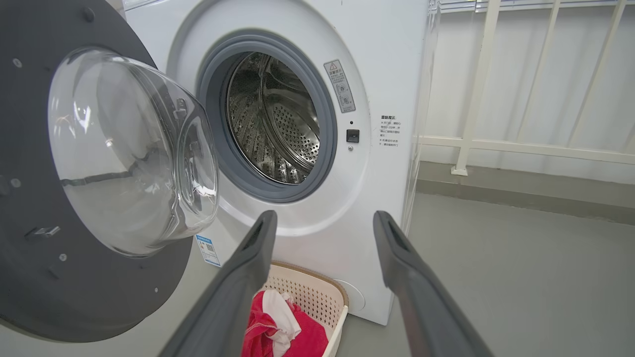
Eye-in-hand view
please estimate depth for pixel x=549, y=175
47.9 in
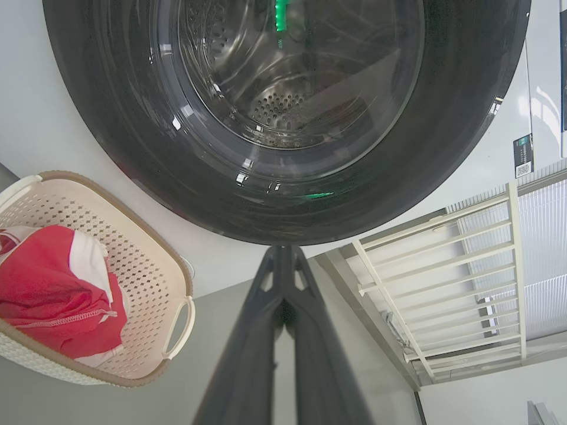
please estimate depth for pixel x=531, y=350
96.5 in
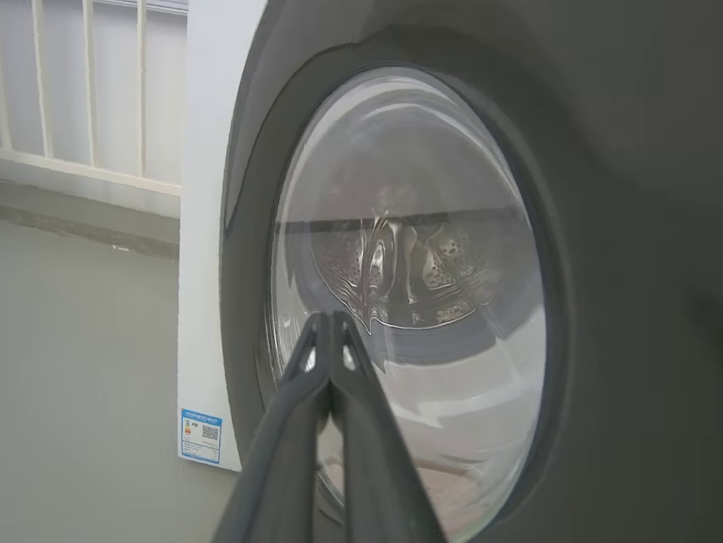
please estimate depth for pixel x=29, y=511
19.0 in
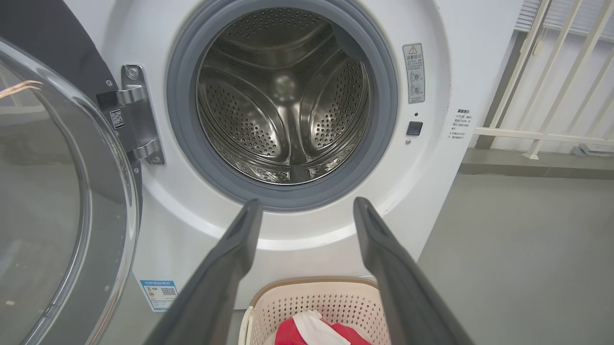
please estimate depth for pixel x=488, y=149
66.7 in
